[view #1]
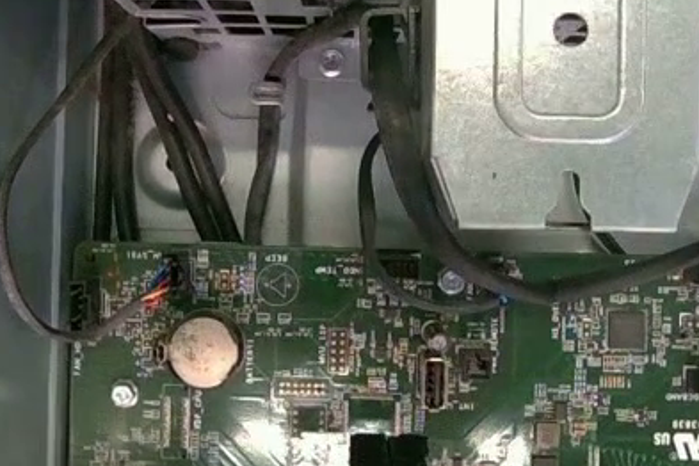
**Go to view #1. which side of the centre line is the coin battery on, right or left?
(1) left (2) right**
(1) left

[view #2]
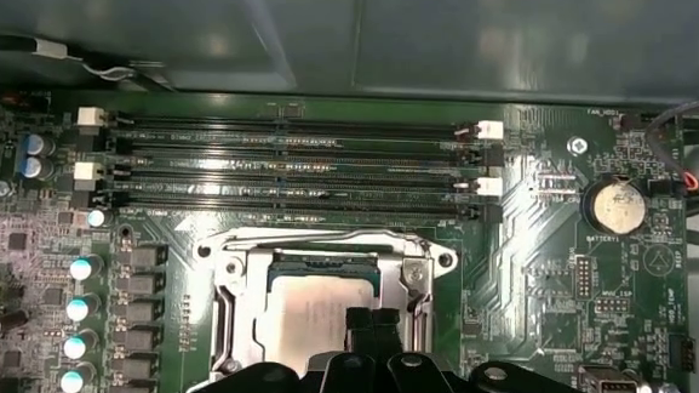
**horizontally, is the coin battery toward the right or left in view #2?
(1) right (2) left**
(1) right

